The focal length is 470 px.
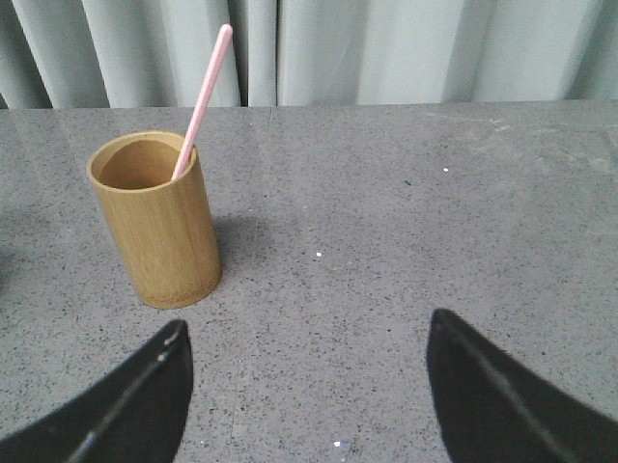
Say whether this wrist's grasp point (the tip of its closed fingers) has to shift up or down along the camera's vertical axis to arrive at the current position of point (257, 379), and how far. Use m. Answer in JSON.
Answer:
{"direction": "down", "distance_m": 0.088}

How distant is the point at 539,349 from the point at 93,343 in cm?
35.3

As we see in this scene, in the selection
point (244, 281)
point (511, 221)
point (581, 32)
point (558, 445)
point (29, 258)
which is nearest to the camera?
point (558, 445)

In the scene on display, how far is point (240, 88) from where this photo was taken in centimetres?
69.7

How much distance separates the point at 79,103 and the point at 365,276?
0.525 metres

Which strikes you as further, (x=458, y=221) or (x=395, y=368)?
(x=458, y=221)

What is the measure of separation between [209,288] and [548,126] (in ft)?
1.624

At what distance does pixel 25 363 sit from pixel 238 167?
29.9 cm

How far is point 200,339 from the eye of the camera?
0.386 metres

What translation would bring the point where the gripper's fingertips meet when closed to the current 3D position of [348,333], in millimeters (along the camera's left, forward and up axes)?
(-32, 273, -61)

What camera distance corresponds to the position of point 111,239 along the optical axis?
0.477 metres

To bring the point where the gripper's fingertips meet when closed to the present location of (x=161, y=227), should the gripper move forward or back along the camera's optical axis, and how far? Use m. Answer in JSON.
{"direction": "forward", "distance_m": 0.230}

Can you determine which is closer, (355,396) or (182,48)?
(355,396)

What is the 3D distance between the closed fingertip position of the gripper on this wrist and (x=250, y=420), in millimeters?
247

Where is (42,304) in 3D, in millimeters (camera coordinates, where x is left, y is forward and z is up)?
(229, 416, -73)

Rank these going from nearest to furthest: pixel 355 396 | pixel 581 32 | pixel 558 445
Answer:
pixel 558 445 < pixel 355 396 < pixel 581 32

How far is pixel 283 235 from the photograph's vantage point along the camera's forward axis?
0.479 meters

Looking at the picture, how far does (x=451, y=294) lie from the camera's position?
418mm

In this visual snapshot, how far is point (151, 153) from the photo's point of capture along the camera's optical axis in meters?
0.390

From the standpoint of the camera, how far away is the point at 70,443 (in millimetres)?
66

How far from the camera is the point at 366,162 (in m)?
0.576

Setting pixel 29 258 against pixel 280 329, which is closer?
pixel 280 329

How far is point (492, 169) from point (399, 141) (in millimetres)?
119

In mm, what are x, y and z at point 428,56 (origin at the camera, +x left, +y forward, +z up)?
(-167, 651, 223)

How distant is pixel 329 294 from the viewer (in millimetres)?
420

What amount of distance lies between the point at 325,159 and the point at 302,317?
0.241m

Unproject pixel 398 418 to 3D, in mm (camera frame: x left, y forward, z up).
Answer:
(-65, 335, -139)
